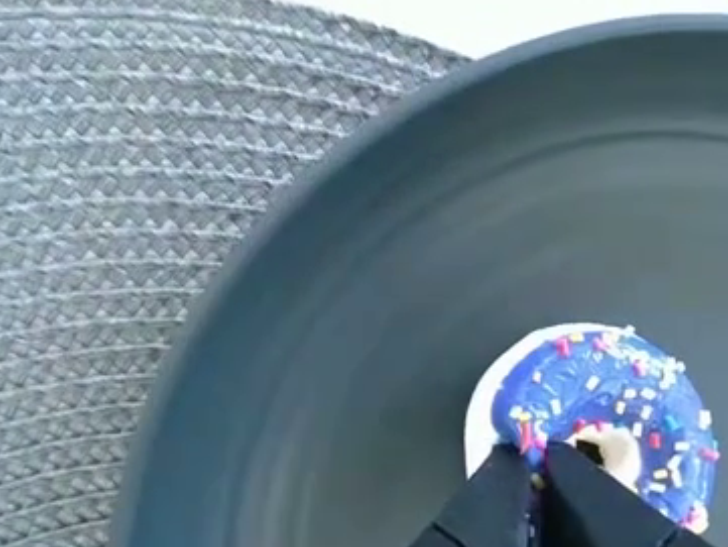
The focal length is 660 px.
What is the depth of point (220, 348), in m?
0.112
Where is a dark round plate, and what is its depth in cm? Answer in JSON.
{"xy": [714, 180], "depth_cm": 12.8}
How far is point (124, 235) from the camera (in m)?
0.118
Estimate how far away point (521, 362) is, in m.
0.116
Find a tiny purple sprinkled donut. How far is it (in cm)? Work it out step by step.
Position in the image: (585, 388)
Opposite edges: (481, 383), (716, 443)
Size in the image = sqrt((716 - 481)^2 + (443 - 383)^2) = 243 px
Actual size: about 4.5 cm
Distance from the camera = focal length * actual size / size in the image = 660 * 4.5 / 243 = 12.2 cm
